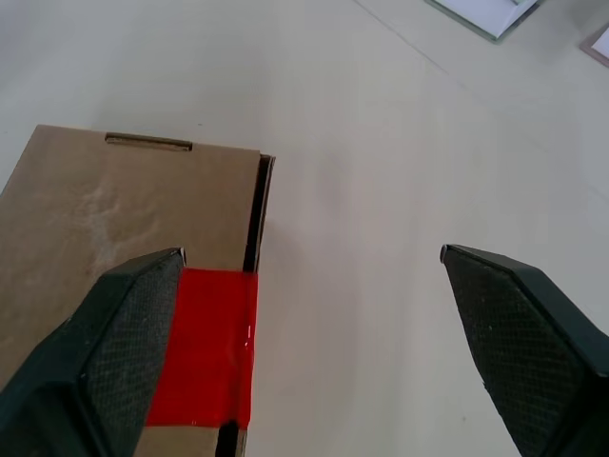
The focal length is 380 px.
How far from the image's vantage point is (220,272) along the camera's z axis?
11.8cm

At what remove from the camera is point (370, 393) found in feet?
0.522

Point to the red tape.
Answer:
[205,347]

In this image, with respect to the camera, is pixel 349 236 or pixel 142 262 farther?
pixel 349 236

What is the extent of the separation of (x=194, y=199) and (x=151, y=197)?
0.015 meters

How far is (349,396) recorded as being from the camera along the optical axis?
159mm

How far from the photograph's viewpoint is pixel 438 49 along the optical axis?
0.918ft

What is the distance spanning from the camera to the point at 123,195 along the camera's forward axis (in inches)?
5.19

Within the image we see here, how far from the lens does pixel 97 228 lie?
0.125 meters

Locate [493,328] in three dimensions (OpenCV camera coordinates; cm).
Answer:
(4.0, 2.1, 7.6)

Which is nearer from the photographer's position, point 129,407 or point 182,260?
point 129,407

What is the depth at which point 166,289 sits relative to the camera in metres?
0.089

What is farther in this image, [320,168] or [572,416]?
[320,168]

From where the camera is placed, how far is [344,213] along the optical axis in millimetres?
206

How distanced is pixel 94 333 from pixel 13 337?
2.65 inches

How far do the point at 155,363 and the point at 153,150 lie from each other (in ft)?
0.285

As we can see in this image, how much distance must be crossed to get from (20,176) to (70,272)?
0.043 meters

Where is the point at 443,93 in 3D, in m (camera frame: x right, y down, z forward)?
(0.102, -0.093, 0.259)
